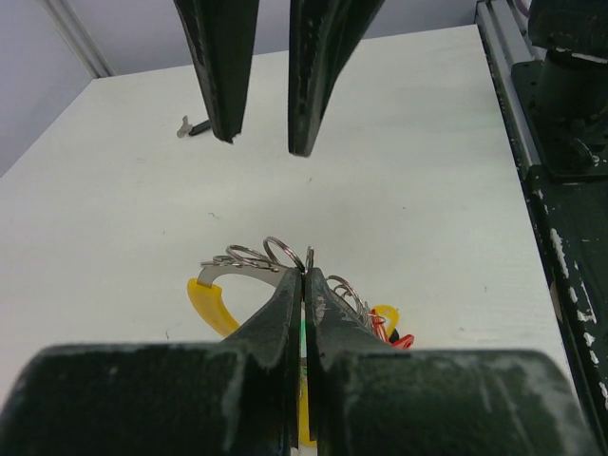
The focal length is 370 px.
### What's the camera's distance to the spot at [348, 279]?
Around 317 millimeters

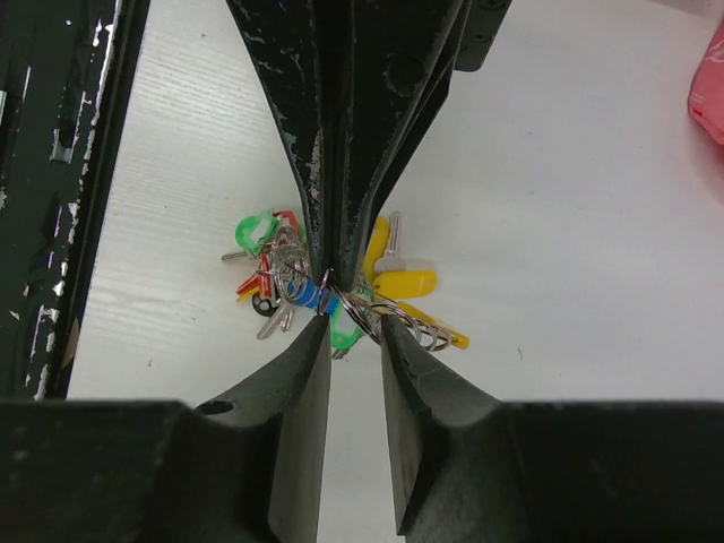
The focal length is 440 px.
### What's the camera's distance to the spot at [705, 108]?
Around 338 millimeters

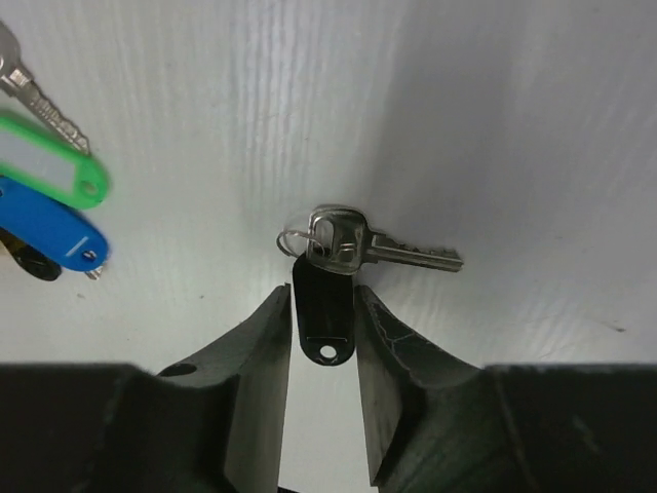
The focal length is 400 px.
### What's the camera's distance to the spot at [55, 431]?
Around 31 millimeters

